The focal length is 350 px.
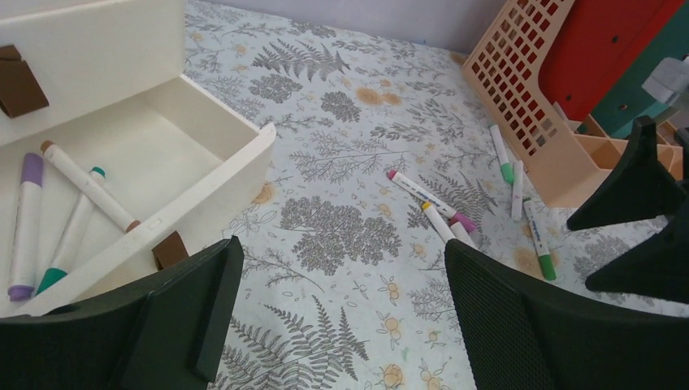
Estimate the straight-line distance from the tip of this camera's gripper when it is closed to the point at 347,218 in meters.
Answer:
0.23

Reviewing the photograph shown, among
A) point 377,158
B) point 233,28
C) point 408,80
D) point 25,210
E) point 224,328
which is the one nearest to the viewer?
point 224,328

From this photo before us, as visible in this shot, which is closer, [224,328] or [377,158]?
[224,328]

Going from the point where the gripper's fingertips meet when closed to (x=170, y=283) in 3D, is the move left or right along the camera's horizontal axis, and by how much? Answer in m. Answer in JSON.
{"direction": "left", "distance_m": 0.045}

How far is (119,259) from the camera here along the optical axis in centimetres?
20.4

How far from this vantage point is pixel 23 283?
0.23 m

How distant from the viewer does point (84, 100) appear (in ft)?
0.80

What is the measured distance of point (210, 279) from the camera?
0.378 feet

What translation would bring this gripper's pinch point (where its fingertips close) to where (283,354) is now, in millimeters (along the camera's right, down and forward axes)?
(-47, 105, 126)

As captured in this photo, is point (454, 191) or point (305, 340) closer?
point (305, 340)

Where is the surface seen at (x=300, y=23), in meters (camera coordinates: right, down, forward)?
(-0.077, -0.292, 0.579)

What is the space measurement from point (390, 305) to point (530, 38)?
47.2cm

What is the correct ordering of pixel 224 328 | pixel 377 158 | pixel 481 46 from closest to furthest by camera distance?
pixel 224 328, pixel 377 158, pixel 481 46

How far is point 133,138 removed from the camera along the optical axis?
330 mm

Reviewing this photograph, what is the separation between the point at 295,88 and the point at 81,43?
0.917 ft

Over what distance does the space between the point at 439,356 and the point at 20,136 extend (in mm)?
362

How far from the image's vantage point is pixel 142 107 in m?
0.35

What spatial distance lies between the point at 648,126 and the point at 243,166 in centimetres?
34.3

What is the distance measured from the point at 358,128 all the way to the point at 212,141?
0.653 feet

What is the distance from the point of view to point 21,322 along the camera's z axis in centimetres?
4.9

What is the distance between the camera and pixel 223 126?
1.041 feet

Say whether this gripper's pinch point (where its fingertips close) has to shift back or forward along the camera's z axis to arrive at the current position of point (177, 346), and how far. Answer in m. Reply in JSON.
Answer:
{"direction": "back", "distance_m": 0.056}

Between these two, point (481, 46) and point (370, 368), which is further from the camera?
point (481, 46)

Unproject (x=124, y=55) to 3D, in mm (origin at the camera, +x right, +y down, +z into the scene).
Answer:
(-159, -103, 249)

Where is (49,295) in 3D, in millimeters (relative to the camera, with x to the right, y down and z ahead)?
(-157, 51, 183)

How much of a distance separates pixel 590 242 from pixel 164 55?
0.57m

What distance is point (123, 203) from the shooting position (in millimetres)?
289
